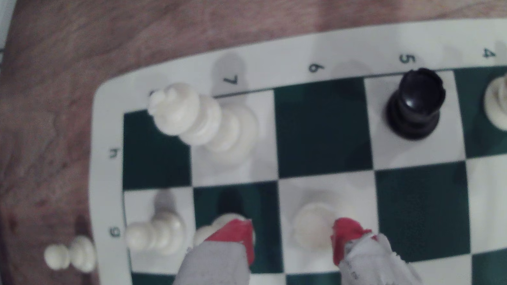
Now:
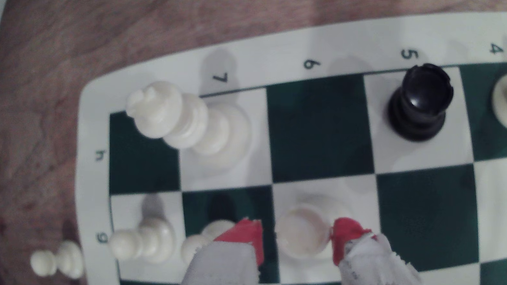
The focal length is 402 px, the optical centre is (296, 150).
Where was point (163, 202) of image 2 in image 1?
[175, 197]
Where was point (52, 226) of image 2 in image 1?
[65, 222]
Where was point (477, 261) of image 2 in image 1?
[469, 252]
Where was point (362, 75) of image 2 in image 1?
[363, 78]
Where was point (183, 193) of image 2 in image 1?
[194, 188]
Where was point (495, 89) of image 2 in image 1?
[487, 91]
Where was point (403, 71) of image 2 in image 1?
[401, 75]
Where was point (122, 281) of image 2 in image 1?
[133, 273]
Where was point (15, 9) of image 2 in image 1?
[26, 10]
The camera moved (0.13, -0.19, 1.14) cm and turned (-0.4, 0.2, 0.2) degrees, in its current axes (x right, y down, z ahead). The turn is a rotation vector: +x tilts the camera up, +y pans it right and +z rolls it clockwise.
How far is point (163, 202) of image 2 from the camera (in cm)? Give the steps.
Match in image 1: (175, 197)
Lens distortion: too large to triangulate
Estimated depth ≈ 15.3 cm
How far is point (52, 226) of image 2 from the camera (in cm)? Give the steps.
Match in image 1: (65, 222)
Lens distortion: too large to triangulate
Estimated depth ≈ 16.5 cm
